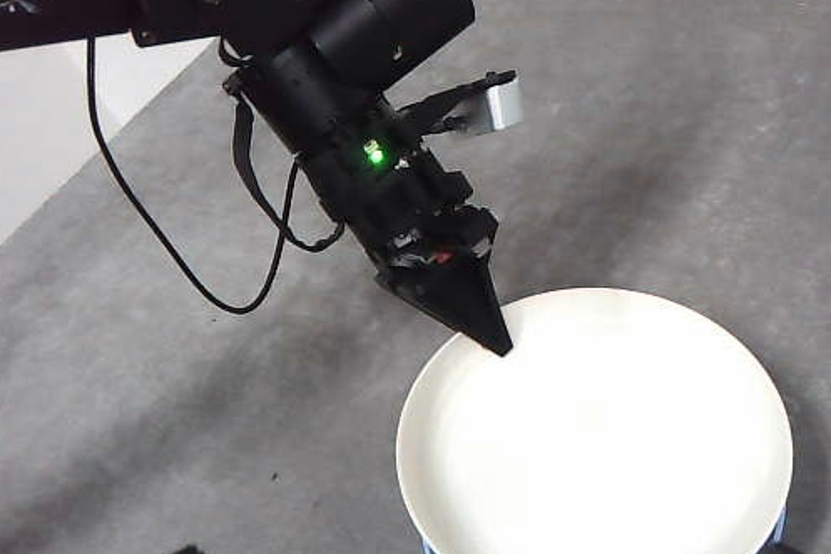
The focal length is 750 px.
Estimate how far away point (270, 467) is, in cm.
51.3
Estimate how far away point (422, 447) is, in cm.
42.4
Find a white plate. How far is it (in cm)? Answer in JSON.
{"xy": [597, 472], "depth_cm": 41.6}
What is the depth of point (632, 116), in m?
0.627
